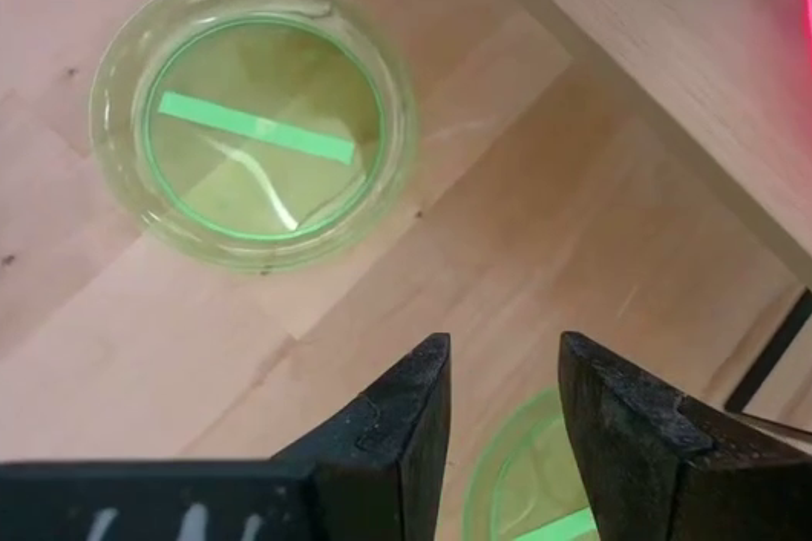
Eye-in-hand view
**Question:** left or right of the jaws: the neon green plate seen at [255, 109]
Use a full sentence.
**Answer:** The neon green plate seen at [255, 109] is positioned to the gripper's left.

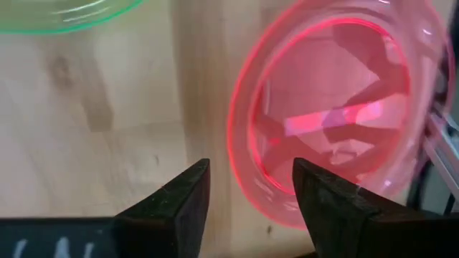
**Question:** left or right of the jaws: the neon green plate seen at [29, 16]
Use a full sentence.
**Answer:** The neon green plate seen at [29, 16] is positioned to the gripper's left.

